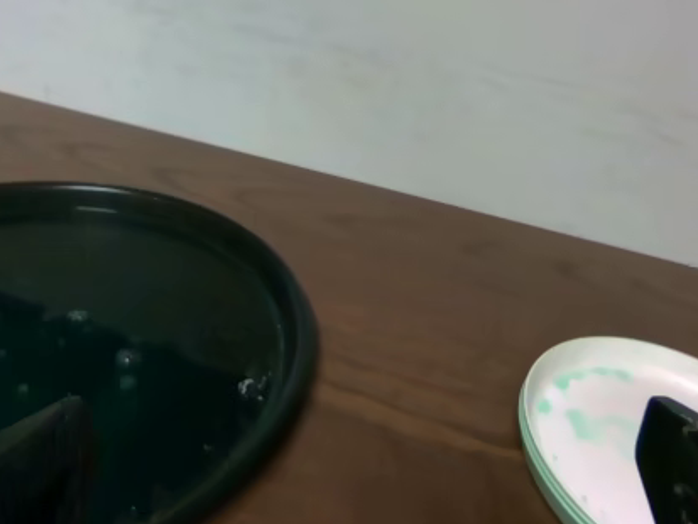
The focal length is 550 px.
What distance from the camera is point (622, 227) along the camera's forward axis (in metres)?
0.575

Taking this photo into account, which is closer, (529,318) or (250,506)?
(250,506)

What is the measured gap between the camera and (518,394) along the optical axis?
1.201ft

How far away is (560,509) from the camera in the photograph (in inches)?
11.29

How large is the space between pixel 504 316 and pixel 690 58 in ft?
0.989

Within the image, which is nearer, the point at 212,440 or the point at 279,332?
the point at 212,440

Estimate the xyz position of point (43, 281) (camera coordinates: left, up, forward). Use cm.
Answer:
(21.6, -1.4, 39.1)

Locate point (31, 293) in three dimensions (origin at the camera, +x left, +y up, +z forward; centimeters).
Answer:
(21.7, -2.1, 37.8)

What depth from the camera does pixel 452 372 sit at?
14.76 inches

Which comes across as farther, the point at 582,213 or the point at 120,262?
the point at 582,213

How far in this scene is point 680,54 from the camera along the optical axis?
488 mm

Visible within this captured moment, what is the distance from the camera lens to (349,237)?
0.514 metres

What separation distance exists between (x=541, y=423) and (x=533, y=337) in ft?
0.336

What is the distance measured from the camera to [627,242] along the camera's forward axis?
0.581m

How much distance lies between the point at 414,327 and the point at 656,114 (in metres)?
0.329

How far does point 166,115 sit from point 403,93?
0.289 m

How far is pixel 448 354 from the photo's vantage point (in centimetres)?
39.2

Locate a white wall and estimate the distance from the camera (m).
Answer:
(499,60), 0.529 m
